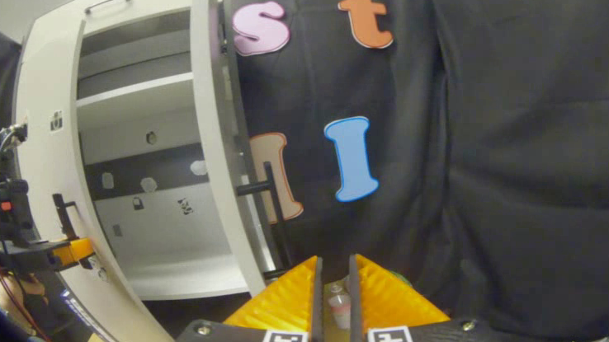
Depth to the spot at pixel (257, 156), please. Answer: Maybe 31.0 inches.
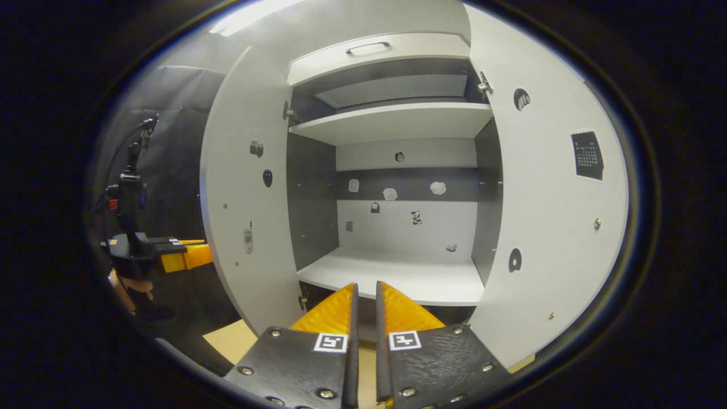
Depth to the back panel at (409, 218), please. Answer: Maybe 23.7 inches.
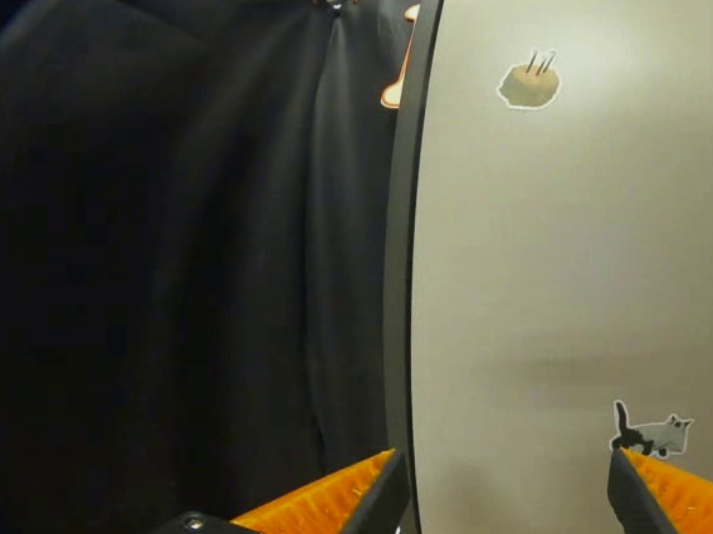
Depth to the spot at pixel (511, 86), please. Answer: Maybe 8.1 inches.
